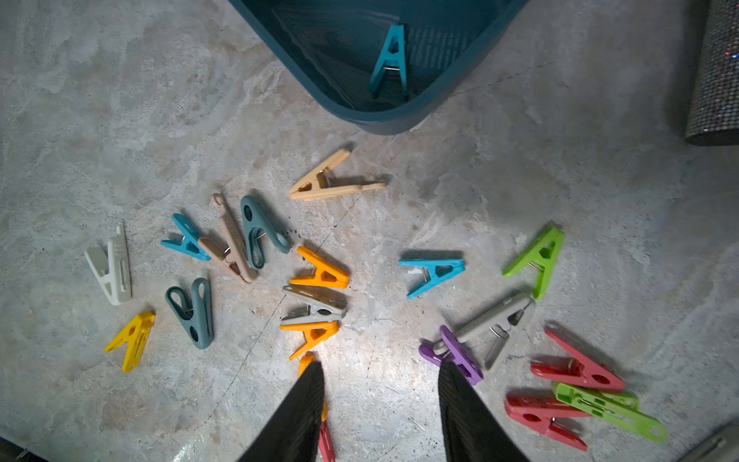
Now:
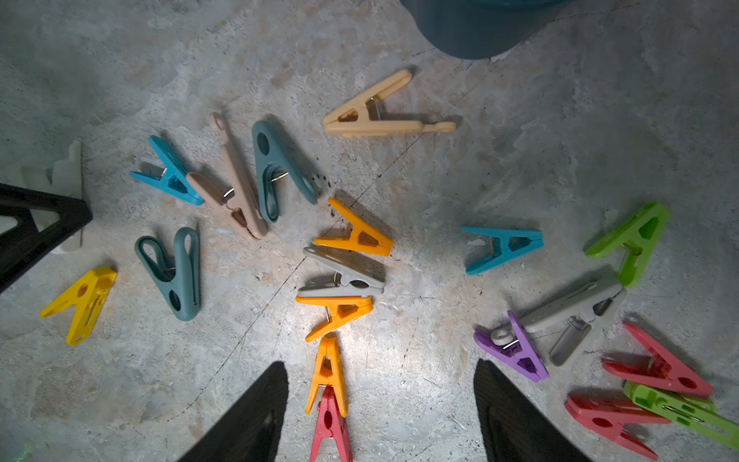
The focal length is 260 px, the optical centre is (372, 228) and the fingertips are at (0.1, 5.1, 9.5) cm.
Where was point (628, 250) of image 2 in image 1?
[536, 268]
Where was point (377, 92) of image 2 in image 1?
[324, 167]
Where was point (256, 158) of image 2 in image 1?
[244, 222]
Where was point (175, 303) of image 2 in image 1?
[194, 335]
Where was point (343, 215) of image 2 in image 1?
[309, 259]
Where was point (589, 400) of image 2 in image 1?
[521, 399]
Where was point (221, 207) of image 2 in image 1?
[222, 262]
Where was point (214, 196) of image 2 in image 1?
[217, 253]
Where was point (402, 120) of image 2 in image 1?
[344, 185]
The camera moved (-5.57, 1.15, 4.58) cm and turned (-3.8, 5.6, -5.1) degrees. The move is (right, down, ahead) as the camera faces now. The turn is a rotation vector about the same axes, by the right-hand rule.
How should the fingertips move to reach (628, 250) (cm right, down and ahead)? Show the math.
Same point in image 1: (536, 268)
Lens distortion: small
Corrected for the turn = (536, 268) rotated by (3.8, -5.6, 5.1) degrees = (498, 261)
Disparity in x = 498 - 628 = -130 px
Pixels from centre = 498 - 372 = 126 px
Depth = (focal length * move right - pixels from centre * move ahead) / disparity = (260 * (-5.57) - 126 * 4.58) / (-130) = (-1448.2 - 577.08) / (-130) = -2025.28 / (-130) = 15.6 cm
Right of the camera = (x - centre x) * depth / focal length = (628 - 372) * 15.6 / 260 = 15.4 cm
Down from the camera = (y - centre y) * depth / focal length = (250 - 228) * 15.6 / 260 = 1.3 cm
Offset = (right, down, depth) - fingertips = (15.4, 1.3, 15.6) - (0.1, 5.1, 9.5) = (15.3, -3.8, 6.1) cm
Between the fingers? no
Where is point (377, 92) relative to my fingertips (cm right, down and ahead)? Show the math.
Same point in image 1: (324, 167)
Lens distortion: small
Corrected for the turn = (324, 167) rotated by (3.8, -5.6, 5.1) degrees = (303, 142)
Disparity in x = 303 - 377 = -74 px
Pixels from centre = 303 - 372 = -69 px
Depth = (focal length * move right - pixels from centre * move ahead) / disparity = (260 * (-5.57) - (-69) * 4.58) / (-74) = (-1448.2 - (-316.02)) / (-74) = -1132.18 / (-74) = 15.3 cm
Right of the camera: about 0.3 cm
Down from the camera: about -7.5 cm
Offset = (right, down, depth) - fingertips = (0.3, -7.5, 15.3) - (0.1, 5.1, 9.5) = (0.2, -12.6, 5.8) cm
Between the fingers? no
